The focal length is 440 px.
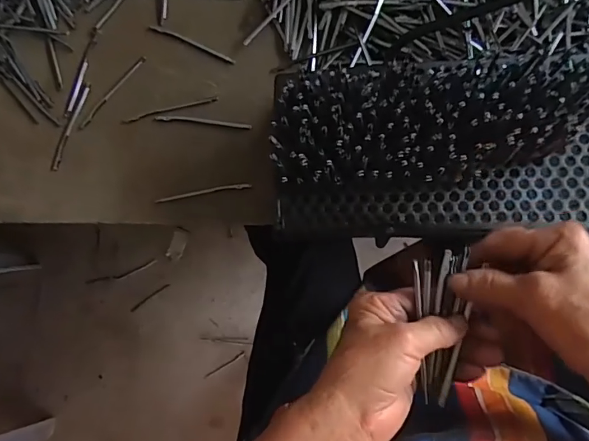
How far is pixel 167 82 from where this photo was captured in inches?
19.26

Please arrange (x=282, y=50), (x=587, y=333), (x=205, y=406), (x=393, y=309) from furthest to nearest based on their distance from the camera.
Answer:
(x=205, y=406)
(x=282, y=50)
(x=393, y=309)
(x=587, y=333)

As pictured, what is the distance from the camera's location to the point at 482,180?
356mm

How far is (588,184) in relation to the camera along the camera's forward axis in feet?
1.14

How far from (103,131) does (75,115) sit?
40 mm

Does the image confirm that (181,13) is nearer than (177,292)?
Yes

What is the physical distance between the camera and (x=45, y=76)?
1.661 ft

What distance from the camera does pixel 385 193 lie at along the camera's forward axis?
448mm

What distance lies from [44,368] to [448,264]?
1.06 metres

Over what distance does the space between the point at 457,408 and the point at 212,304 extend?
703mm

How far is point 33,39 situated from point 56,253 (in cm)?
63.3

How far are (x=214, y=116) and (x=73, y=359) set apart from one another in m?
0.79

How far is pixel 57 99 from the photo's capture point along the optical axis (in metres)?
0.50

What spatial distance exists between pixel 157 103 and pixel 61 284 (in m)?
0.72

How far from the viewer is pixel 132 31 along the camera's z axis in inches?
19.65

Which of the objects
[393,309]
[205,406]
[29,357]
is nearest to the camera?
[393,309]

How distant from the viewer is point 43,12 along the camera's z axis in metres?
0.51

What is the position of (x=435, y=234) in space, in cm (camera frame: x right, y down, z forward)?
(11.5, 1.1, 35.9)

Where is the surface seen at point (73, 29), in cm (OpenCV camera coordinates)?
(-25.6, -22.1, 51.1)

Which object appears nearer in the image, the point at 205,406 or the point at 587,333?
the point at 587,333

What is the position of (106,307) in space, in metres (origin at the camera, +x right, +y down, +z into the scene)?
(-0.424, 0.196, 0.995)

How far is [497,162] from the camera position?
1.170 ft

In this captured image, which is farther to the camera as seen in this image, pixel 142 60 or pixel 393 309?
pixel 142 60
